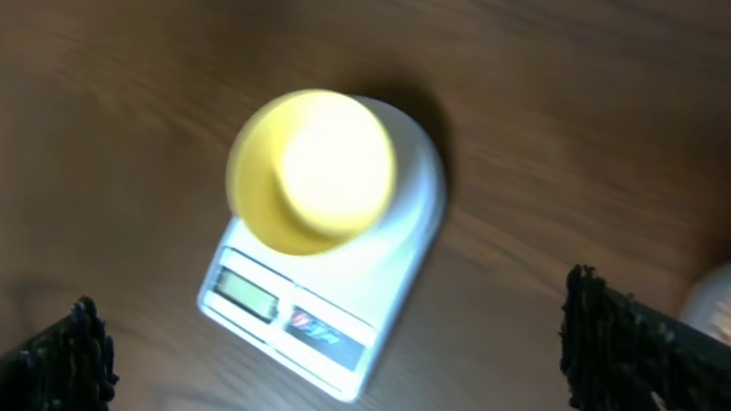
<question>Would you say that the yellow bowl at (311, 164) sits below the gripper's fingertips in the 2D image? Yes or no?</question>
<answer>no</answer>
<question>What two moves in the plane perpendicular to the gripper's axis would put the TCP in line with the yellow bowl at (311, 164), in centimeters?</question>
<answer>left 0.9cm; down 7.9cm</answer>
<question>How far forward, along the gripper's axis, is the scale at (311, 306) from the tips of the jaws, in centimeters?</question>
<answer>21.1cm</answer>
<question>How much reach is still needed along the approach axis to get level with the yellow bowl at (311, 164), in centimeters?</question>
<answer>26.3cm</answer>
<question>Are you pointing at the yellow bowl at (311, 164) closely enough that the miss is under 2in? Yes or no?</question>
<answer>no</answer>
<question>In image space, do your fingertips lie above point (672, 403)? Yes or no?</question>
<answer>yes</answer>
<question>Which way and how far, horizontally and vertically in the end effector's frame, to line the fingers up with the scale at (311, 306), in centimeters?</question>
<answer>left 0.9cm; down 17.6cm</answer>
